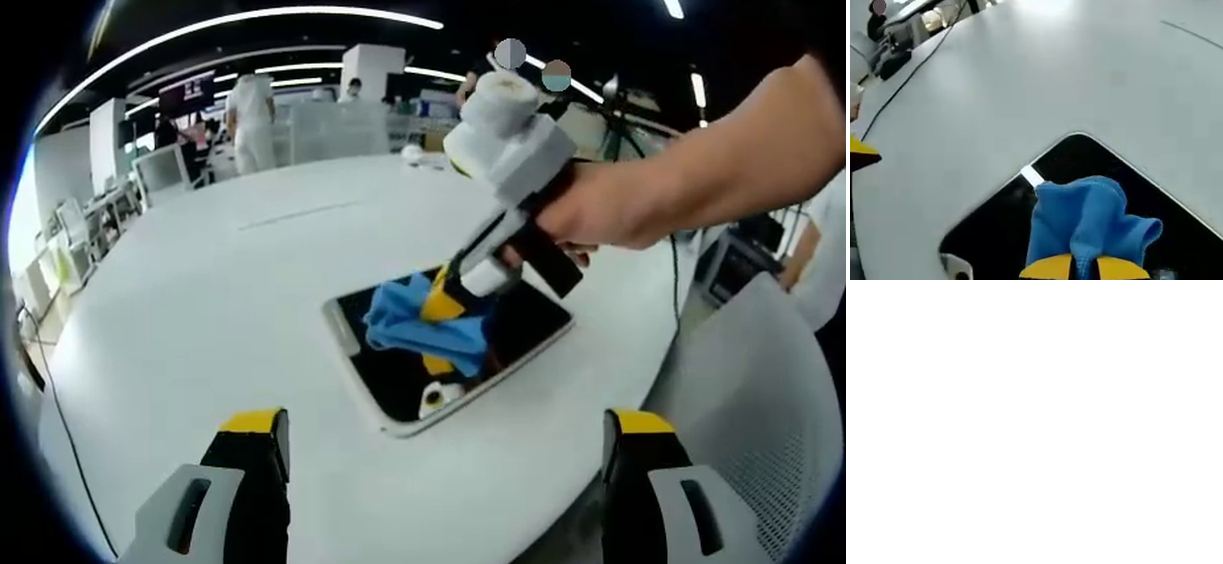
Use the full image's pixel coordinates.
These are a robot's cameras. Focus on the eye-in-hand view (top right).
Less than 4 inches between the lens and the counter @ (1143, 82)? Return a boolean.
False
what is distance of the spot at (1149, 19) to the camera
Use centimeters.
33.1 centimeters
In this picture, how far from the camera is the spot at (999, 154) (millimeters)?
194 millimeters
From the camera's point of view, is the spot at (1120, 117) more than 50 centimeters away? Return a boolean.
False
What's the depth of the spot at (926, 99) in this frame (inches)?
11.6 inches
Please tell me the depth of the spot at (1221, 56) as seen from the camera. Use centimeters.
23.0 centimeters
